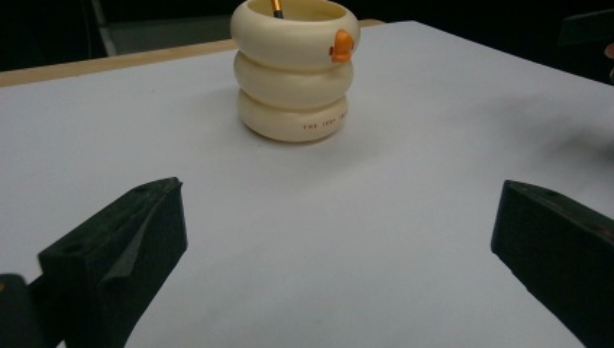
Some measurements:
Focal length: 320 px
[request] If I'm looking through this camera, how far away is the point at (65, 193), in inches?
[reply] ~8.2in.
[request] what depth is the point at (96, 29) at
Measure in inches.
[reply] ~52.7in.
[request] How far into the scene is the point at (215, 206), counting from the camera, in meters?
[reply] ~0.211m.
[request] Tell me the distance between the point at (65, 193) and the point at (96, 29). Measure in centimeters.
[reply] ~149.6cm.
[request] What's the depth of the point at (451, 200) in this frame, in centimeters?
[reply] ~23.6cm.
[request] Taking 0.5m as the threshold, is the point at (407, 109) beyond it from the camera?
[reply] No.
